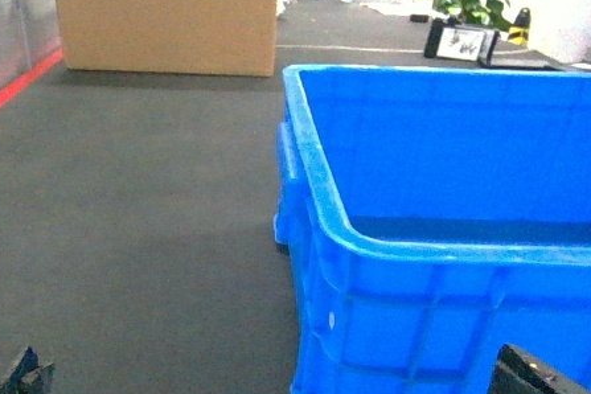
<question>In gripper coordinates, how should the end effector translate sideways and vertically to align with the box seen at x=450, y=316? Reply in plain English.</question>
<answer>It's 9.9cm right and 8.7cm down.</answer>
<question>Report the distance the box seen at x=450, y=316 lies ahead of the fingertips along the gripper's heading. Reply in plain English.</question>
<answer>12.6cm in the pointing direction.</answer>
